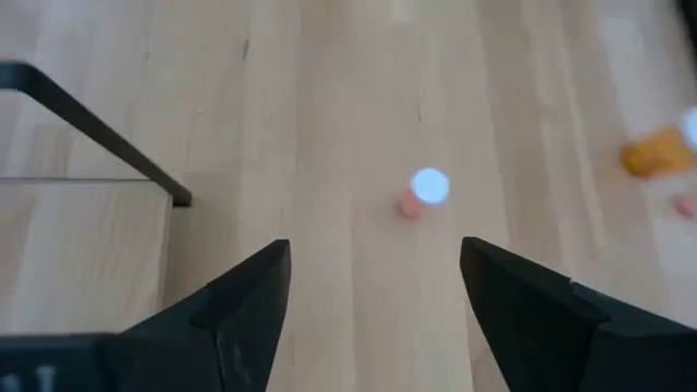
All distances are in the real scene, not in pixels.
The direct distance between pixel (x=534, y=166) and pixel (x=268, y=152) works out to 0.247 meters.
Pixel (x=671, y=249) lies at a distance from pixel (x=540, y=350) of about 0.360 meters.
Checking pixel (x=268, y=152) against pixel (x=540, y=350), the one with less depth is pixel (x=540, y=350).
Judging by eye, pixel (x=671, y=249) is 0.323 meters from the camera.
Measured from the camera, pixel (x=413, y=93) is 0.342 meters away.
